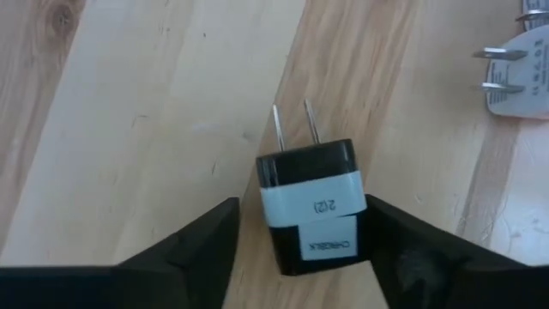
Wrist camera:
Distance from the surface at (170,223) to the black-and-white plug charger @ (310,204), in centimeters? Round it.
It comes to 7cm.
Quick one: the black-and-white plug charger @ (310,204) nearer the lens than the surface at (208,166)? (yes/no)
yes
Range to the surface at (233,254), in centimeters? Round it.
Approximately 9cm.
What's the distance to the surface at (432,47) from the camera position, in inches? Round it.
5in from the camera.
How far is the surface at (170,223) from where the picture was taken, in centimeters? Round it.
Looks like 12cm.
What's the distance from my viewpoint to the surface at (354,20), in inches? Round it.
It's about 5in away.
